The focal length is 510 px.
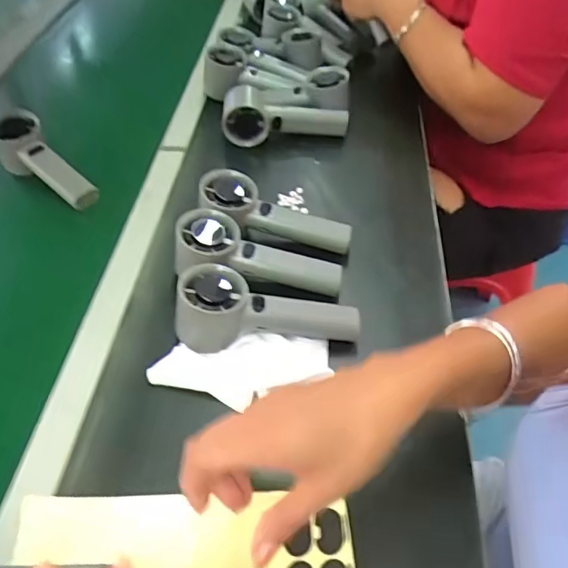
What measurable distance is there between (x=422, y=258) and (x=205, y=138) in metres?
0.293

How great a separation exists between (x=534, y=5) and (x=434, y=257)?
0.361 metres

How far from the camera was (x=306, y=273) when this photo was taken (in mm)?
493

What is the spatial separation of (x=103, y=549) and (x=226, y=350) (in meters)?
0.170

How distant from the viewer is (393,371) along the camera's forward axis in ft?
1.002

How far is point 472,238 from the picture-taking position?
821mm

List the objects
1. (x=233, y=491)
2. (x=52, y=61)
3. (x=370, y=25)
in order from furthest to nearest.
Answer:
(x=52, y=61), (x=370, y=25), (x=233, y=491)

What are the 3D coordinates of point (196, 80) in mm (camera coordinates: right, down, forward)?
(-119, -277, 696)

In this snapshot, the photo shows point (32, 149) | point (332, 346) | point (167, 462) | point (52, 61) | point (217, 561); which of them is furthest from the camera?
point (52, 61)

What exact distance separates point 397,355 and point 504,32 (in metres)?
0.522

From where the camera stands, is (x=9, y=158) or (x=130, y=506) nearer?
(x=130, y=506)

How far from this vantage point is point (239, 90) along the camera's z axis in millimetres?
638

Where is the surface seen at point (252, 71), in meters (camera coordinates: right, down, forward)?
(-0.042, -0.285, 0.685)

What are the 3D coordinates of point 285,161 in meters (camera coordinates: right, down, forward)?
(0.001, -0.159, 0.664)

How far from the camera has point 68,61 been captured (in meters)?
1.643

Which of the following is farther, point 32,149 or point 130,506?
point 32,149

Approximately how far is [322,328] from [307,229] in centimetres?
12.3

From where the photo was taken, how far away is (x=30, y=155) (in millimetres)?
578

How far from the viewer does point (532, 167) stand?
2.669ft

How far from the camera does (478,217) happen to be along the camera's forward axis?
800 millimetres

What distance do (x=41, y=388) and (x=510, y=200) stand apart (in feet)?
2.513

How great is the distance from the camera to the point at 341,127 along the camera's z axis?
2.193ft

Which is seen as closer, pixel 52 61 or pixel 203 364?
pixel 203 364
